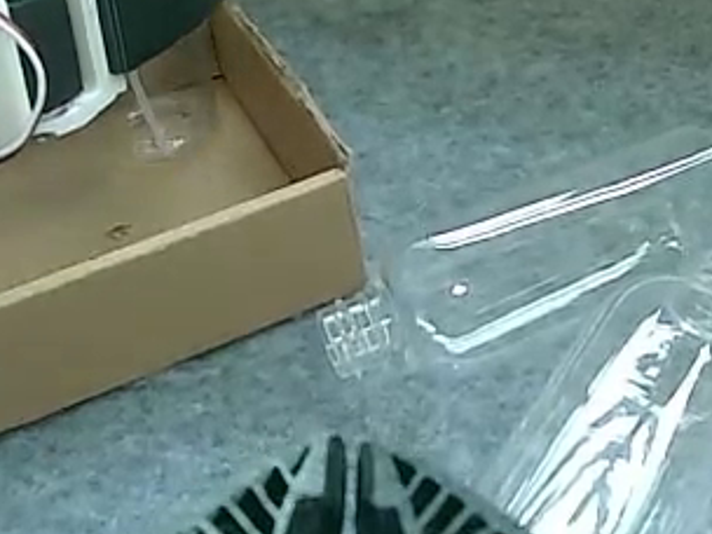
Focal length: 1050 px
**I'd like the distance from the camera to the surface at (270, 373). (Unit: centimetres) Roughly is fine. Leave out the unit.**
28

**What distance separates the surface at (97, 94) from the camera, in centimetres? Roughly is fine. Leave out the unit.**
29

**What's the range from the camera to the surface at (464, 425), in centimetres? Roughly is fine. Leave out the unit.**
26

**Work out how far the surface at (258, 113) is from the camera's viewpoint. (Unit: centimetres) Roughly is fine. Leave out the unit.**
36

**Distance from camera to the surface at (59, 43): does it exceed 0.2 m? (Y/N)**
Y.

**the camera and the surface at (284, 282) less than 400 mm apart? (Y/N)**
Y.

